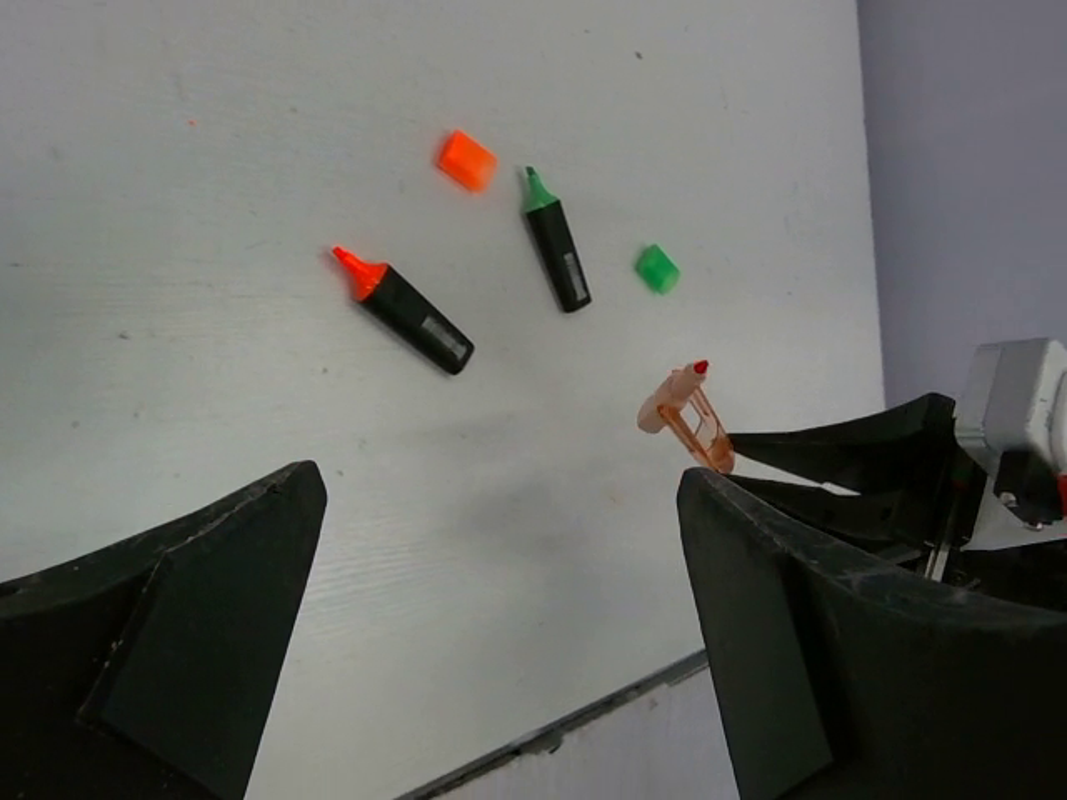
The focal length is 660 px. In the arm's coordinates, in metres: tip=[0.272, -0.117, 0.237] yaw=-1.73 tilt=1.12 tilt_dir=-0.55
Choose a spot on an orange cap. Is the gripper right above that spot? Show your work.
Orange cap: at (464, 159)
Where the gripper would land: (233, 473)
Gap right in the image ≈ 0.118 m
Gap up in the image ≈ 0.189 m
Image right, in the arm's axes = (cos(yaw), sin(yaw)) = (cos(-1.73), sin(-1.73)) = (-0.159, -0.987)
Image up, in the arm's axes = (-sin(yaw), cos(yaw)) = (0.987, -0.159)
Move = gap right · image right + gap up · image up = 0.118 · (-0.159, -0.987) + 0.189 · (0.987, -0.159) = (0.168, -0.147) m
Goal = tip + move = (0.272, -0.117) + (0.168, -0.147) = (0.440, -0.264) m
Length of the move = √(0.168² + (-0.147)²) = 0.223 m
Lined up (within 0.02 m)? 0.223 ≥ 0.02, so no
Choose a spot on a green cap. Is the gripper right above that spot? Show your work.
Green cap: at (657, 270)
Where the gripper would land: (233, 473)
Gap right in the image ≈ 0.294 m
Gap up in the image ≈ 0.155 m
Image right, in the arm's axes = (cos(yaw), sin(yaw)) = (cos(-1.73), sin(-1.73)) = (-0.159, -0.987)
Image up, in the arm's axes = (-sin(yaw), cos(yaw)) = (0.987, -0.159)
Move = gap right · image right + gap up · image up = 0.294 · (-0.159, -0.987) + 0.155 · (0.987, -0.159) = (0.106, -0.315) m
Goal = tip + move = (0.272, -0.117) + (0.106, -0.315) = (0.378, -0.432) m
Length of the move = √(0.106² + (-0.315)²) = 0.332 m
Lined up (within 0.02 m)? 0.332 ≥ 0.02, so no
